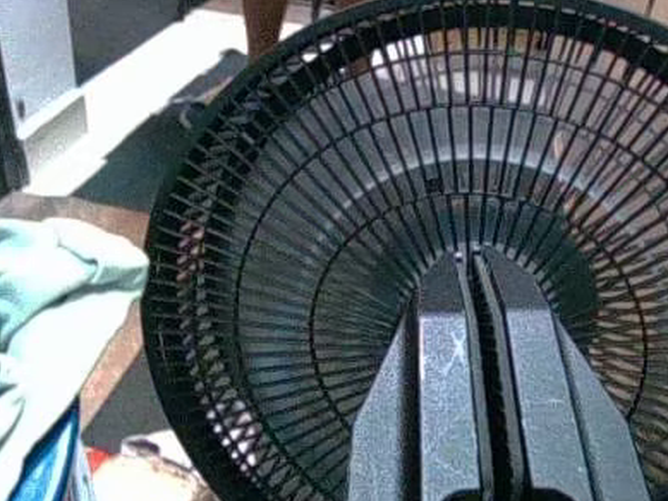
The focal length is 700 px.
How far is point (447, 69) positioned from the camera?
308 millimetres

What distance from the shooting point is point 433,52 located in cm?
30.5

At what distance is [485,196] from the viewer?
324 millimetres

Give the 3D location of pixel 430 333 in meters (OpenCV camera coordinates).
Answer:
(0.012, 0.010, 0.085)

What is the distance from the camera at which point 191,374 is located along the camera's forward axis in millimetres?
356

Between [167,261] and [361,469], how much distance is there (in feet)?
0.908

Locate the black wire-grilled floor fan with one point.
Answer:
(500, 263)

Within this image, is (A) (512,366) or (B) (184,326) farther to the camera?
(B) (184,326)

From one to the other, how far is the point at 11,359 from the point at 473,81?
213 millimetres

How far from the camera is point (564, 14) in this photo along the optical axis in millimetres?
284

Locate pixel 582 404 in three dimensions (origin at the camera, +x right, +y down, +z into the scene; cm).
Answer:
(2.8, 1.7, 7.8)

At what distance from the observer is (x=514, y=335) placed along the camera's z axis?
3.30 inches

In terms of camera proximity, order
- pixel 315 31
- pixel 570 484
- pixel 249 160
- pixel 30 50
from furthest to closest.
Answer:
pixel 30 50 → pixel 249 160 → pixel 315 31 → pixel 570 484

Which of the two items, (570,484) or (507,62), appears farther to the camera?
(507,62)

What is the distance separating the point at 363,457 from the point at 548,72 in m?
0.261

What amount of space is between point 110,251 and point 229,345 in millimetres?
101

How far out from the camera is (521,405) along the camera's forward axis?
7.6 centimetres

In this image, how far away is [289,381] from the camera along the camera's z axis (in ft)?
1.182
